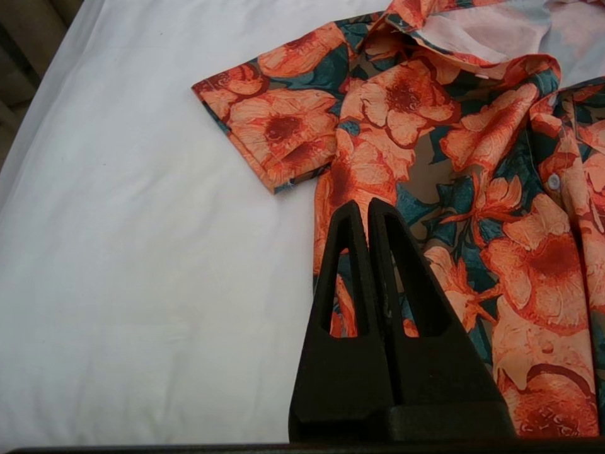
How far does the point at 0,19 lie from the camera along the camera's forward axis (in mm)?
1266

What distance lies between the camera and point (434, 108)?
40.1cm

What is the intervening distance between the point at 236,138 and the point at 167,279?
138 millimetres

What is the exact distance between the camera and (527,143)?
0.34 metres

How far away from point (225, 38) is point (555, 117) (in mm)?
350

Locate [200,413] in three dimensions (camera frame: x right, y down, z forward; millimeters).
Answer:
(-72, 133, 294)

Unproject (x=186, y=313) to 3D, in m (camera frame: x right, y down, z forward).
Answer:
(-0.089, 0.066, 0.320)

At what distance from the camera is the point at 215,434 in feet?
0.95

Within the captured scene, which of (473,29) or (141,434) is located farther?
(473,29)

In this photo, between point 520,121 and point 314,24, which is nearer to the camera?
point 520,121

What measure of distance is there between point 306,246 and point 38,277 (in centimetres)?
21.8

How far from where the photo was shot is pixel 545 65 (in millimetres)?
362

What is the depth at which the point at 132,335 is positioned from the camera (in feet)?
1.04

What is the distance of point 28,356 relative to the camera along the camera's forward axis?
31.9 cm

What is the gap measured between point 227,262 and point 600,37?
1.526 feet

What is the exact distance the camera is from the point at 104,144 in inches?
15.58

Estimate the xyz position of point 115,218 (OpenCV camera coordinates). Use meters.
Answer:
(-0.158, -0.007, 0.359)

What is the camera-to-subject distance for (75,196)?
37.1 cm

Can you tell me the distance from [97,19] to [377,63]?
323 millimetres

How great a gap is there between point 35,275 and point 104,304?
0.215 feet
